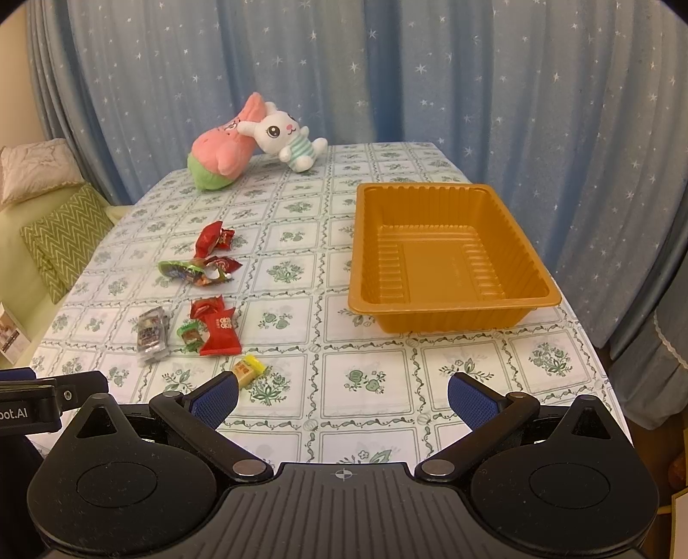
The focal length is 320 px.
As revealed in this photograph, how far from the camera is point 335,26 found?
647 millimetres

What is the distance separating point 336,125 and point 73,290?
2.576 ft

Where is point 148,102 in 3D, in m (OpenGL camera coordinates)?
(-0.740, 0.688, -0.929)

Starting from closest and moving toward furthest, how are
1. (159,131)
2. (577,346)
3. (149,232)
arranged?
1. (577,346)
2. (149,232)
3. (159,131)

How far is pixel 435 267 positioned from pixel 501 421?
362 millimetres

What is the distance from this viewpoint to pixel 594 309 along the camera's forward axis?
3.461 feet

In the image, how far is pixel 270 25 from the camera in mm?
705

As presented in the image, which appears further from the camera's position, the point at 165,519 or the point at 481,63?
the point at 481,63

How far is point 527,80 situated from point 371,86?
440mm

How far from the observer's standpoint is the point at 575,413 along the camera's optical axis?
6.5 cm

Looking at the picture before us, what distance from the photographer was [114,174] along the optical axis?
1.195 meters

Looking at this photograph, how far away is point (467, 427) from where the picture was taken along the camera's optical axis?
25.0cm

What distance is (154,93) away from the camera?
89.6 centimetres

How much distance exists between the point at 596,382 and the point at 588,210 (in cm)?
93.8

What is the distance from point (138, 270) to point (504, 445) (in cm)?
57.5

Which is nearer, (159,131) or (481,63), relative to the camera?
(481,63)

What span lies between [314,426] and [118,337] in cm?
30.6

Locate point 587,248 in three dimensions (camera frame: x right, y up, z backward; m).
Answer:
(0.928, 0.134, -0.973)

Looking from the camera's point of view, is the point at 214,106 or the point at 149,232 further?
the point at 214,106

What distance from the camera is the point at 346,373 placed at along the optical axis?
308 millimetres

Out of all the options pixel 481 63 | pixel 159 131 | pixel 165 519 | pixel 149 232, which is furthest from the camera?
pixel 159 131

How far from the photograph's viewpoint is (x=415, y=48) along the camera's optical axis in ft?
2.294

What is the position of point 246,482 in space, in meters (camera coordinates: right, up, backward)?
(-0.019, -0.039, -0.051)
